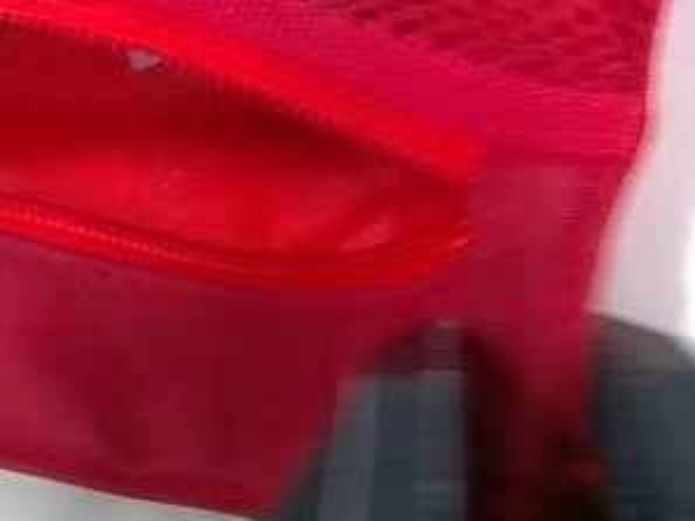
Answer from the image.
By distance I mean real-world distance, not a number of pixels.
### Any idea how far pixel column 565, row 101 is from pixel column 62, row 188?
The Euclidean distance from pixel column 565, row 101 to pixel column 62, row 188 measures 6.6 cm.

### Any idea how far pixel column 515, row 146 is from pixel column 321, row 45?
The Euclidean distance from pixel column 515, row 146 to pixel column 321, row 45 measures 2.6 cm.

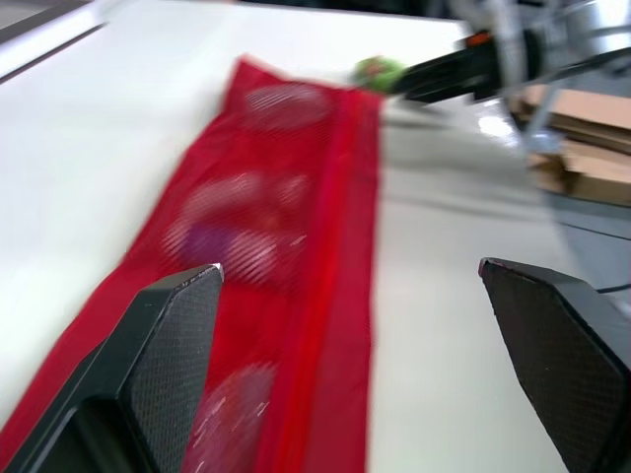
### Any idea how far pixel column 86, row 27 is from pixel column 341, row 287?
The Euclidean distance from pixel column 86, row 27 to pixel column 341, row 287 measures 62.1 cm.

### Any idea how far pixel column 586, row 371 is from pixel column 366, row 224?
The Euclidean distance from pixel column 586, row 371 to pixel column 366, row 224 measures 23.9 cm.

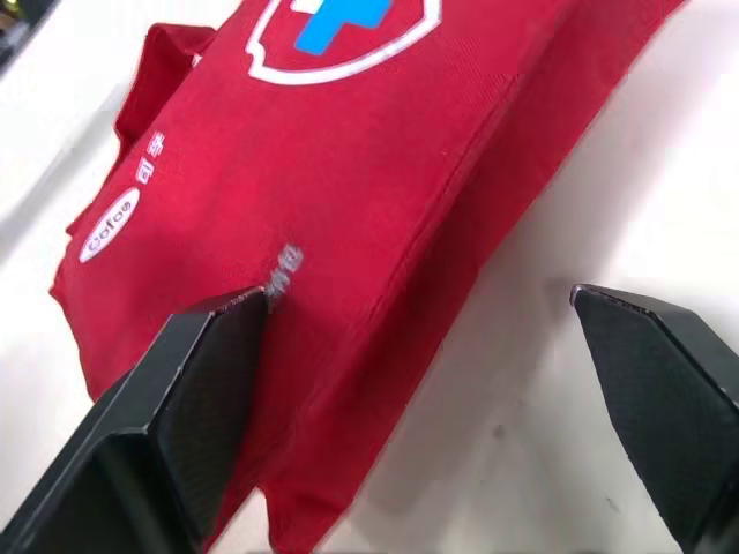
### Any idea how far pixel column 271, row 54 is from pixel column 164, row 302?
The Euclidean distance from pixel column 271, row 54 to pixel column 164, row 302 measures 8.4 cm.

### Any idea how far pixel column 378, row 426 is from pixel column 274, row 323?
The Euclidean distance from pixel column 378, row 426 to pixel column 274, row 323 measures 3.1 cm.

